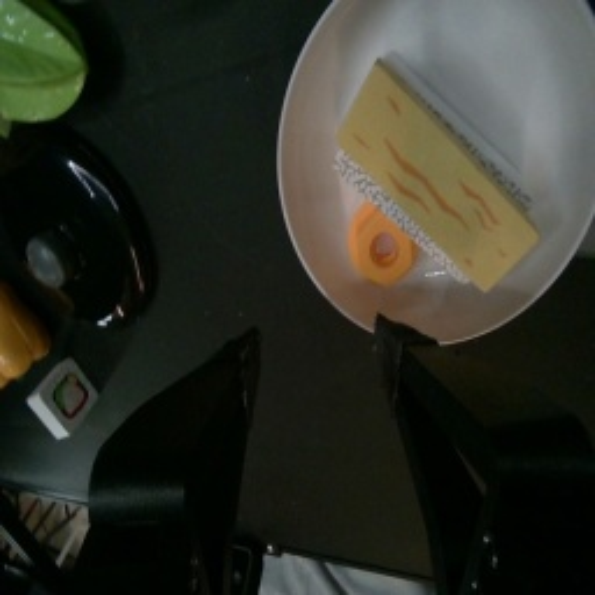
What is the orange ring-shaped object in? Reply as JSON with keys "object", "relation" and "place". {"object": "orange ring-shaped object", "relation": "in", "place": "white bowl"}
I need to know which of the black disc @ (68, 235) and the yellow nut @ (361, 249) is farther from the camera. The black disc.
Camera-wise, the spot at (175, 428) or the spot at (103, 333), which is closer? The spot at (175, 428).
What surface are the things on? A dark tabletop
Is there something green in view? Yes, there is a green leafy-looking object at the edge of the view.
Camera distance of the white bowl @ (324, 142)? 16.6 cm.
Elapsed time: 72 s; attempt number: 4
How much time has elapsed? 72 s
